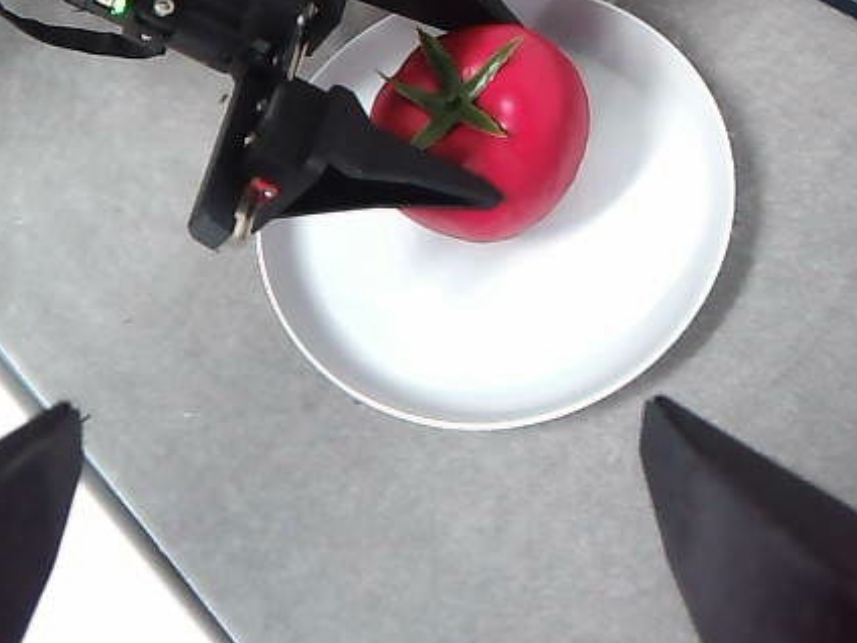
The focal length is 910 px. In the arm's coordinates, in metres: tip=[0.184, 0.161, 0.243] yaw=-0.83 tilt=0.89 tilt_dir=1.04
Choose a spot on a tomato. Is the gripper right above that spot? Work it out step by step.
Tomato: at (518, 122)
Where the gripper would land: (575, 577)
Offset right in the image ~ 0.002 m
Offset up in the image ~ 0.135 m
Image right, in the arm's axes = (cos(yaw), sin(yaw)) = (cos(-0.83), sin(-0.83)) = (0.675, -0.738)
Image up, in the arm's axes = (-sin(yaw), cos(yaw)) = (0.738, 0.675)
Move = offset right * image right + offset up * image up = 0.002 * (0.675, -0.738) + 0.135 * (0.738, 0.675) = (0.101, 0.090) m
Goal = tip + move = (0.184, 0.161) + (0.101, 0.090) = (0.285, 0.251) m
Length of the move = sqrt(0.101**2 + 0.090**2) = 0.135 m
Lined up (within 0.02 m)? 0.135 >= 0.02, so no
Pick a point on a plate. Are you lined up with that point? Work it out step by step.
Plate: at (589, 316)
Where the gripper would land: (575, 577)
Offset right in the image ~ 0.014 m
Offset up in the image ~ 0.088 m
Image right, in the arm's axes = (cos(yaw), sin(yaw)) = (cos(-0.83), sin(-0.83)) = (0.675, -0.738)
Image up, in the arm's axes = (-sin(yaw), cos(yaw)) = (0.738, 0.675)
Move = offset right * image right + offset up * image up = 0.014 * (0.675, -0.738) + 0.088 * (0.738, 0.675) = (0.074, 0.049) m
Goal = tip + move = (0.184, 0.161) + (0.074, 0.049) = (0.258, 0.210) m
Length of the move = sqrt(0.074**2 + 0.049**2) = 0.089 m
Lined up (within 0.02 m)? 0.089 >= 0.02, so no
